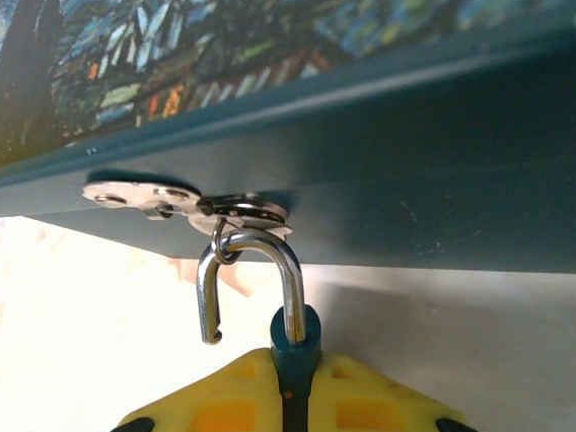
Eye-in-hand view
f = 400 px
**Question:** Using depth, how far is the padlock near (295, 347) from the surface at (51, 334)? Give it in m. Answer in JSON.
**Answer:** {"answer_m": 0.164}

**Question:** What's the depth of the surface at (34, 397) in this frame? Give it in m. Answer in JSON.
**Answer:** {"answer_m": 0.183}

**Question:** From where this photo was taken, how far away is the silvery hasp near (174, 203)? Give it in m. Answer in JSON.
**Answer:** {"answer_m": 0.066}

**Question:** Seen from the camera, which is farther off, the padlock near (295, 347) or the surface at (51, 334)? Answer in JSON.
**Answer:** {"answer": "surface at (51, 334)"}

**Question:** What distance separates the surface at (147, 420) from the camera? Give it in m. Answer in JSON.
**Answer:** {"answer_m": 0.064}

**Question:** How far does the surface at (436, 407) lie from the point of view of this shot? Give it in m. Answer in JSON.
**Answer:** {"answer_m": 0.065}

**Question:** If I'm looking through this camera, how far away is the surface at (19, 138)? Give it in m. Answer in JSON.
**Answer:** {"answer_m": 0.072}

